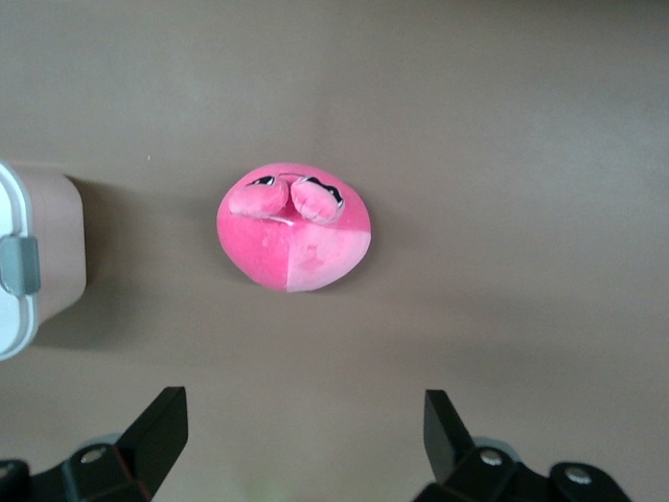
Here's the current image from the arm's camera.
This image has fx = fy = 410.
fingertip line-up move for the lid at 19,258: left 31.9 centimeters, up 2.3 centimeters
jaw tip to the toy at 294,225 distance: 27.9 centimeters
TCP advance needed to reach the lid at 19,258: 26.2 centimeters
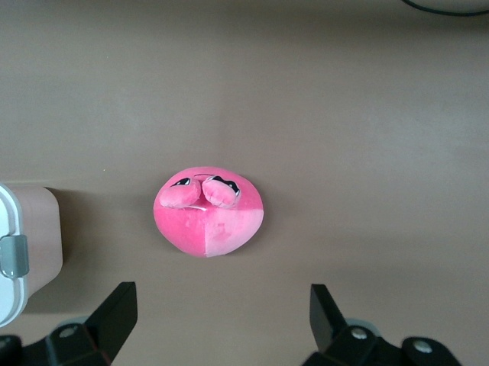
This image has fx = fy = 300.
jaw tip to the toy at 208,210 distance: 28.2 centimeters
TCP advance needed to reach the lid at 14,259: 26.0 centimeters
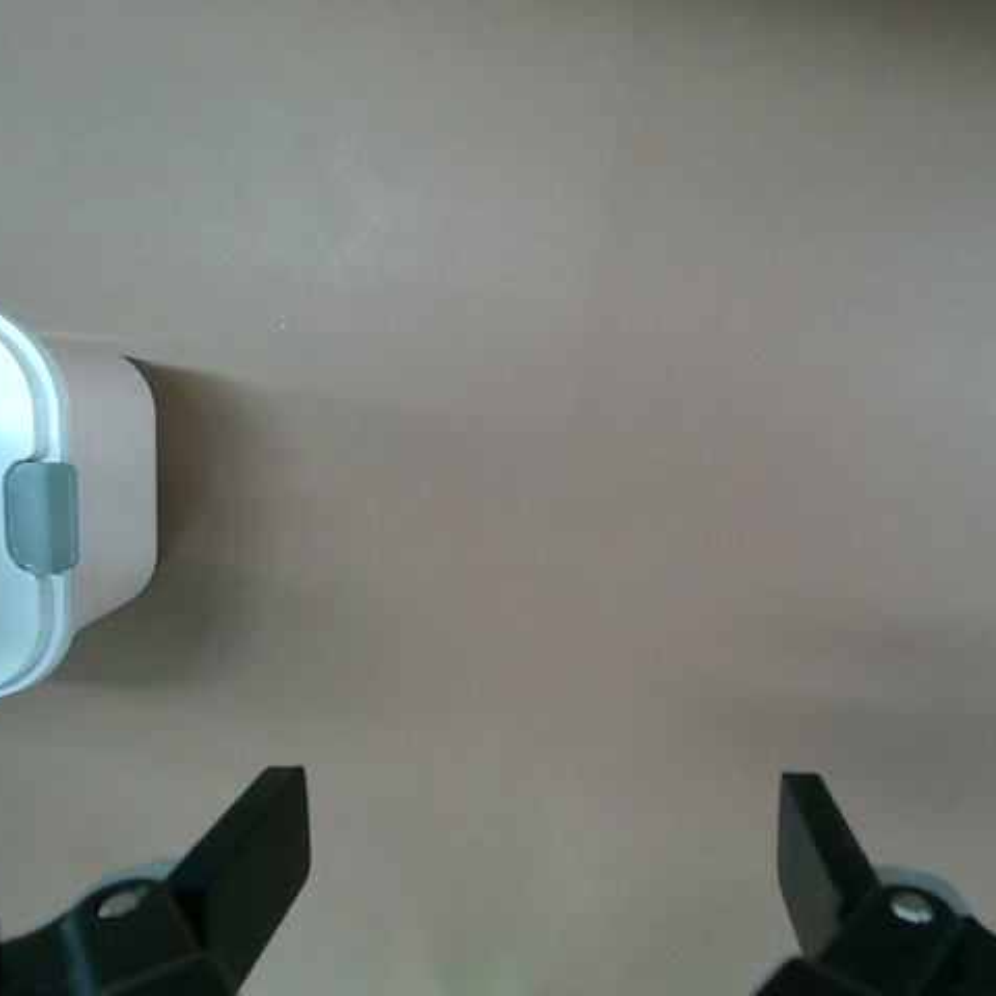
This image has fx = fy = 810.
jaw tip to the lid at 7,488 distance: 43.6 centimeters
